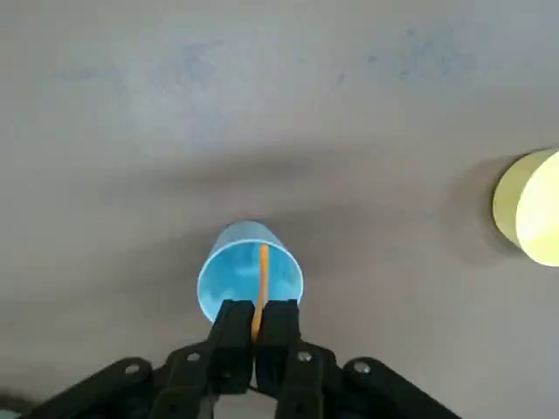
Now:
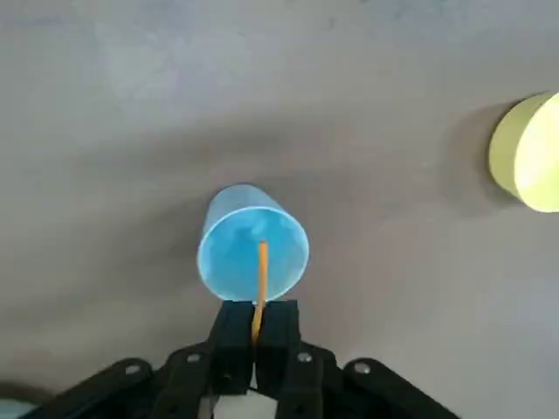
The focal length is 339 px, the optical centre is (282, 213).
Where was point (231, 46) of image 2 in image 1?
[246, 96]
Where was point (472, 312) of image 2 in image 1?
[475, 362]
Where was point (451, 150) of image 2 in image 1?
[454, 199]
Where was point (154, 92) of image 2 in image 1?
[173, 133]
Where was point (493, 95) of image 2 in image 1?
[497, 149]
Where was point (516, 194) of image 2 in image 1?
[517, 243]
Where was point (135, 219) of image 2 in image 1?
[147, 247]
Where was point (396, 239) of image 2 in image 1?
[398, 283]
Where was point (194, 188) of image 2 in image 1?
[203, 222]
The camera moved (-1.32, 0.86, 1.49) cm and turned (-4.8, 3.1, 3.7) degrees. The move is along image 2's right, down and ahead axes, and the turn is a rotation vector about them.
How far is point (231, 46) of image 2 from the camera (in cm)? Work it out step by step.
Match in image 1: (246, 96)
Lens distortion: small
Corrected for the turn = (246, 96) rotated by (4.8, -3.1, -3.7) degrees = (217, 65)
Disparity in y = 65 - 46 = 19 px
Pixels from centre = 65 - 213 = -148 px
Depth = (focal length · move down - pixels from centre · move ahead) / disparity = (339 · 0.86 - (-148) · 1.49) / 19 = (291.54 - (-220.52)) / 19 = 512.06 / 19 = 27.0 cm
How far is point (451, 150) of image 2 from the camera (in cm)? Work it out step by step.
Match in image 1: (454, 199)
Lens distortion: small
Corrected for the turn = (454, 199) rotated by (4.8, -3.1, -3.7) degrees = (431, 161)
Disparity in x = 431 - 451 = -20 px
Pixels from centre = 431 - 282 = 149 px
Depth = (focal length · move right - pixels from centre · move ahead) / disparity = (339 · (-1.32) - 149 · 1.49) / (-20) = (-447.48 - 222.01) / (-20) = -669.49 / (-20) = 33.5 cm
